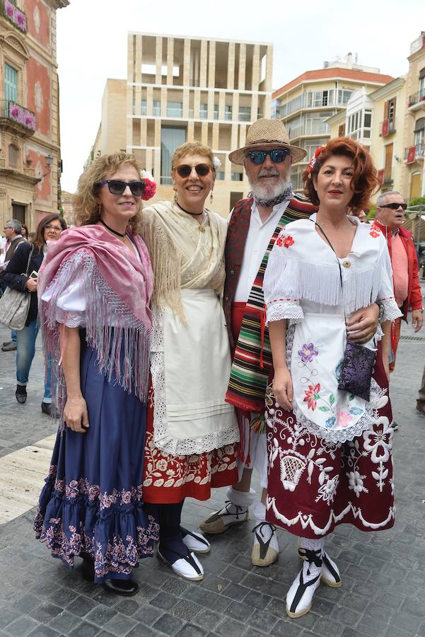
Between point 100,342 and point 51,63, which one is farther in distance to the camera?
point 51,63

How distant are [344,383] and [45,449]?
2.92 m

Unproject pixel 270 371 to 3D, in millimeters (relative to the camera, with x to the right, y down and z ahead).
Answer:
(286, 264, 2492)

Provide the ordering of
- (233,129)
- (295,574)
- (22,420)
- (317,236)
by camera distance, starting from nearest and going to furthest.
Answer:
(317,236) → (295,574) → (22,420) → (233,129)

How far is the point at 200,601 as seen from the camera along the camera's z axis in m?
2.40

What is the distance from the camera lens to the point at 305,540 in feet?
7.98

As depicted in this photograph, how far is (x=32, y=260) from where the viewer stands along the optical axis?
17.3ft

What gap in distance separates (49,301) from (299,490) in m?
1.41

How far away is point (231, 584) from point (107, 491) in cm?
83

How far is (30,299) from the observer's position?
5281 millimetres

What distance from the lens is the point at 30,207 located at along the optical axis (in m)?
25.3

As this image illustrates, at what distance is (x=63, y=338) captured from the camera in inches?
91.4

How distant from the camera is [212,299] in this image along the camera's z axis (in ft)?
8.61

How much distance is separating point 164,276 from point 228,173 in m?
44.1

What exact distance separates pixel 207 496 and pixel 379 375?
104 cm

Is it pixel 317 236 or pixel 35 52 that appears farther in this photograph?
pixel 35 52

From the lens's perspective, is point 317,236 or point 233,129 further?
point 233,129

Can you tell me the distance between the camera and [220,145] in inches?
1854

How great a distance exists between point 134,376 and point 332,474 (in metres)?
1.00

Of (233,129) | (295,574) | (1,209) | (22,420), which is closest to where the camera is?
(295,574)

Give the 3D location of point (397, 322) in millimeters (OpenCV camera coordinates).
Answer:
(1751, 37, 4789)

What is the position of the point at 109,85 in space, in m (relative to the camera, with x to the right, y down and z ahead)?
(-10.75, -24.18, 52.53)

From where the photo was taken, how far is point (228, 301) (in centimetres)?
270
